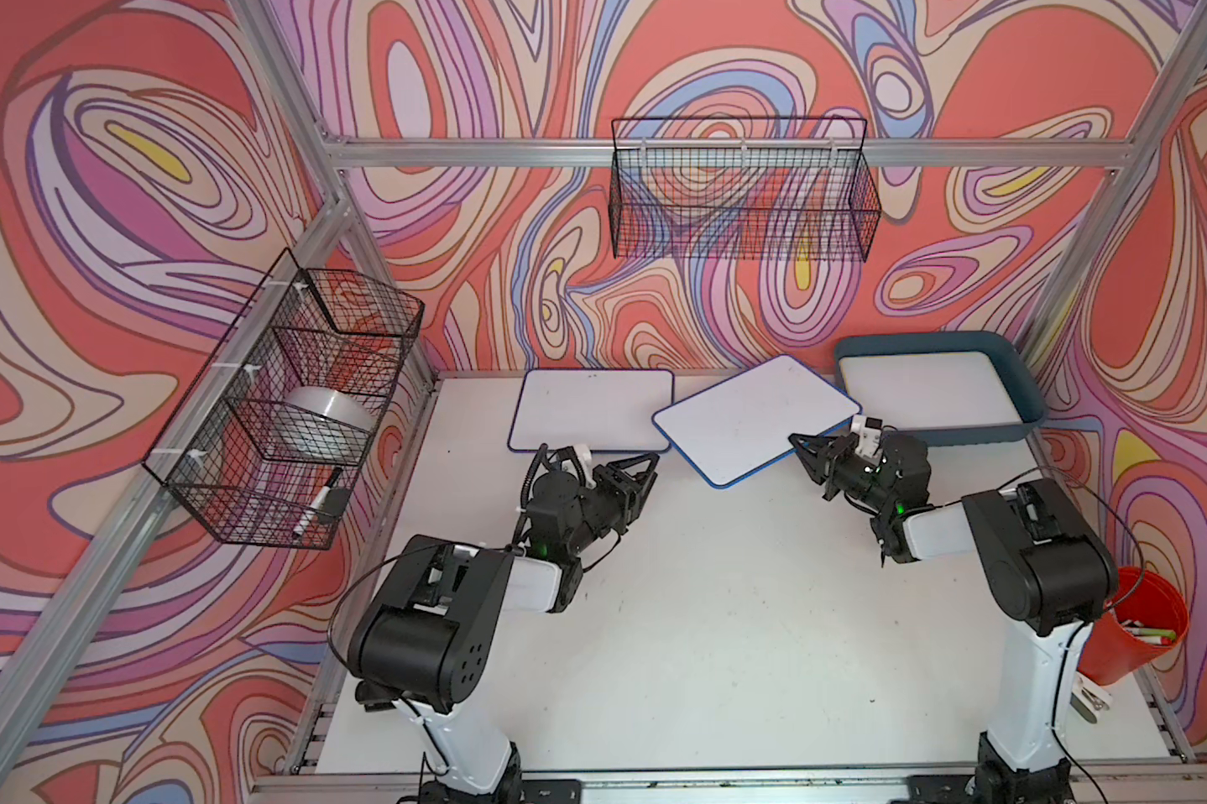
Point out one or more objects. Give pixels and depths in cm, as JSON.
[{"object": "silver tape roll", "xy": [333, 424], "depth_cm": 70.8}]
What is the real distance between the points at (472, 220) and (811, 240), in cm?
56.5
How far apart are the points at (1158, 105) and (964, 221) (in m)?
0.280
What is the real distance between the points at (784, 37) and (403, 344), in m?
0.650
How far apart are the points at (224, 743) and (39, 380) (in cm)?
46.1
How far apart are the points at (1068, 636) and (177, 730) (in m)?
0.909
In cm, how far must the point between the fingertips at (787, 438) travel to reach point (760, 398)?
12.2
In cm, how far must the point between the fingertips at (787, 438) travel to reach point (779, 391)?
12.8
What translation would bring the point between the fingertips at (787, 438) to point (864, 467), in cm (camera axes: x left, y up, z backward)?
-9.8, -4.1, 8.6
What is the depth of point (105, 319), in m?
0.582
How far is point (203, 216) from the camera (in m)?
0.701
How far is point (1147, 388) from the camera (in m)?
0.904
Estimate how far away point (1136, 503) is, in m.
0.941
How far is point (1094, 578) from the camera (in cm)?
55.9
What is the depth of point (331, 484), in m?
0.751
